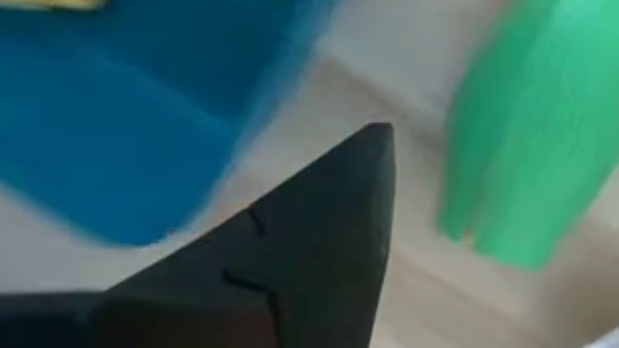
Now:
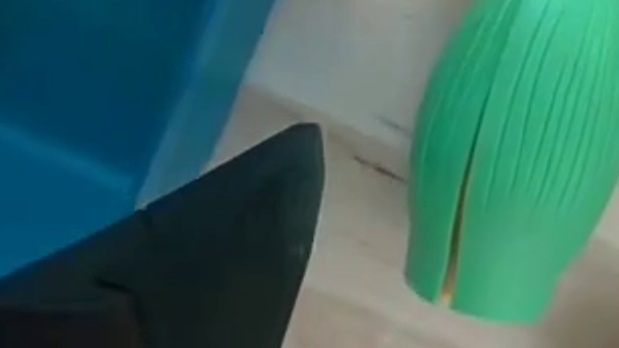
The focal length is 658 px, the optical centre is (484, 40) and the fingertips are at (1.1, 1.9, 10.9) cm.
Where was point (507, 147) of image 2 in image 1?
[527, 133]
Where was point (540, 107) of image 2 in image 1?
[559, 102]
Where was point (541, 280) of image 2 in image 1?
[545, 240]
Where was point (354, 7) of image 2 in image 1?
out of view
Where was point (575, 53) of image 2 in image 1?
[591, 58]
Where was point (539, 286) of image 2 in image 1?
[543, 244]
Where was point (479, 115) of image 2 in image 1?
[507, 103]
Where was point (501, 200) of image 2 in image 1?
[519, 174]
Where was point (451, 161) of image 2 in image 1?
[480, 140]
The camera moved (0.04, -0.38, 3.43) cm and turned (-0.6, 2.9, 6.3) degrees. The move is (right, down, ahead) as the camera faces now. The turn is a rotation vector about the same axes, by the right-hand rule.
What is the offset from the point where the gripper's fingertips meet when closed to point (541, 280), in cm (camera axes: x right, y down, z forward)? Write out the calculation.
Match in image 1: (545, 240)
Lens distortion: small
Corrected for the turn = (545, 240) rotated by (0.6, -2.9, -6.3) degrees = (532, 226)
Parallax in y = 226 - 280 = -54 px
Pixels from centre = 226 - 40 = 186 px
Depth = (focal length * move down - pixels from centre * move ahead) / parallax = (658 * (-0.38) - 186 * 3.43) / (-54) = (-250.04 - 637.98) / (-54) = -888.02 / (-54) = 16.4 cm
Right of the camera = (x - centre x) * depth / focal length = (541 - 484) * 16.4 / 658 = 1.4 cm
Down from the camera = (y - centre y) * depth / focal length = (280 - 40) * 16.4 / 658 = 6.0 cm
Offset = (right, down, depth) - fingertips = (1.4, 6.0, 16.4) - (1.1, 1.9, 10.9) = (0.3, 4.1, 5.5) cm
If I closed now, would that point be between the fingertips? no
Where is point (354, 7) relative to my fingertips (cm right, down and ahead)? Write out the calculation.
Match in image 1: out of view, so can't triangulate
Depth by eye ~ 17.8 cm
Right of the camera = (x - centre x) * depth / focal length = (354 - 484) * 17.8 / 658 = -3.5 cm
Down from the camera = (y - centre y) * depth / focal length = (7 - 40) * 17.8 / 658 = -0.9 cm
Offset = (right, down, depth) - fingertips = (-3.5, -0.9, 17.8) - (1.1, 1.9, 10.9) = (-4.6, -2.8, 6.9) cm
If I closed now, would that point be between the fingertips? no
